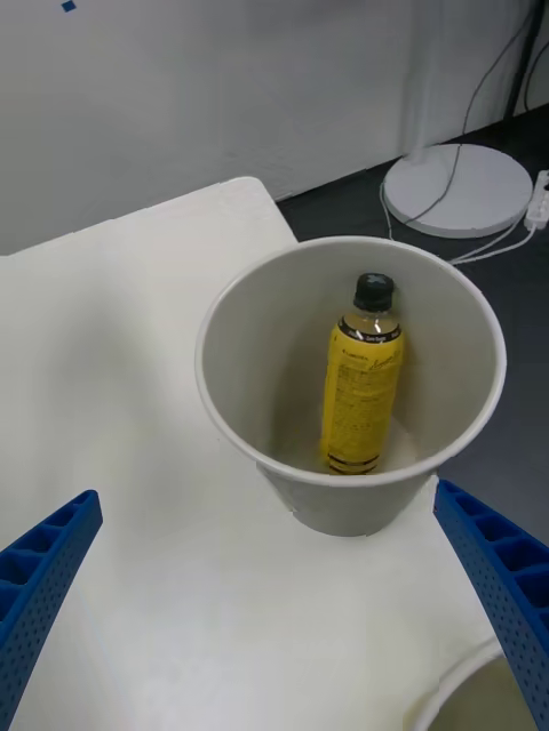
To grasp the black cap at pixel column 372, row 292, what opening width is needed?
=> It's about 2.9 cm across.
